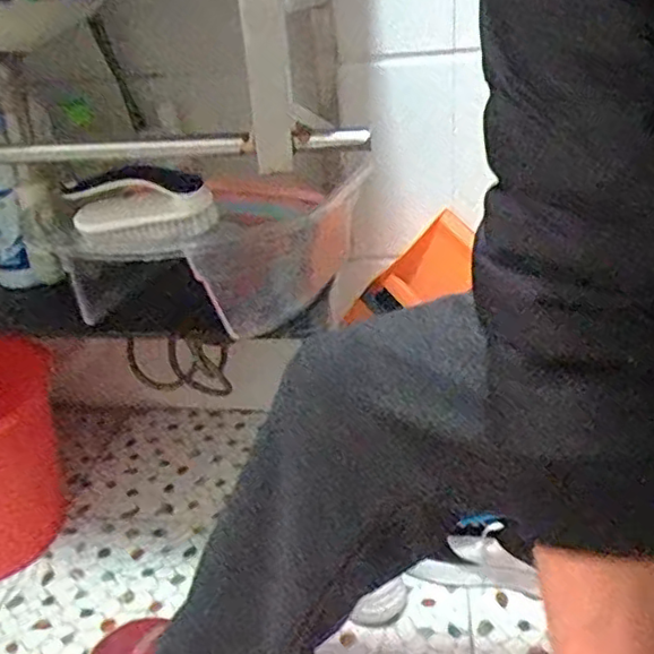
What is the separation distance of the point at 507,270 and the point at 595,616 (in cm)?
15.4

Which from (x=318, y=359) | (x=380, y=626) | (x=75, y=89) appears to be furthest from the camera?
(x=75, y=89)

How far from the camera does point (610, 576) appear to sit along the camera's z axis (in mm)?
292

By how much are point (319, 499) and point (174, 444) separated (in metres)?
0.718

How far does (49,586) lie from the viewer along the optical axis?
898 millimetres

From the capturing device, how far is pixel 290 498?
0.512 m

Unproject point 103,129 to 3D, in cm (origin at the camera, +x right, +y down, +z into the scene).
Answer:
(-33.8, -29.8, 103.0)

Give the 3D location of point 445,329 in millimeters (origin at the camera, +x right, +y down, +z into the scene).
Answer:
(77, 2, 443)

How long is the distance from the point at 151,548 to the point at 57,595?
130mm

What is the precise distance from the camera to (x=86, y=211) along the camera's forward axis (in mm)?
634

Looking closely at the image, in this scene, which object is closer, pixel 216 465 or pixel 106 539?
pixel 106 539

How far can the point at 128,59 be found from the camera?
2.795 feet

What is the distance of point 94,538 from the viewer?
3.188ft

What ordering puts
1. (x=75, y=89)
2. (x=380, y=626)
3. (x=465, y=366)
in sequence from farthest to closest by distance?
(x=75, y=89) → (x=380, y=626) → (x=465, y=366)

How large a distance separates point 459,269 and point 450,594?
49.2cm

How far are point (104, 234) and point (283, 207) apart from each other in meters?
0.233

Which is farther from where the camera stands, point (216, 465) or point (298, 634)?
point (216, 465)

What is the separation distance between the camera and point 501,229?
0.306 metres

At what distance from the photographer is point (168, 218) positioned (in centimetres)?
63.3

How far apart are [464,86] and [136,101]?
0.459 meters

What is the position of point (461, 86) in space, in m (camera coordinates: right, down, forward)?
(0.189, -0.340, 0.964)

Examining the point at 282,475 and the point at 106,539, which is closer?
the point at 282,475

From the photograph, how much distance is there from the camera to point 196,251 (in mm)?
617
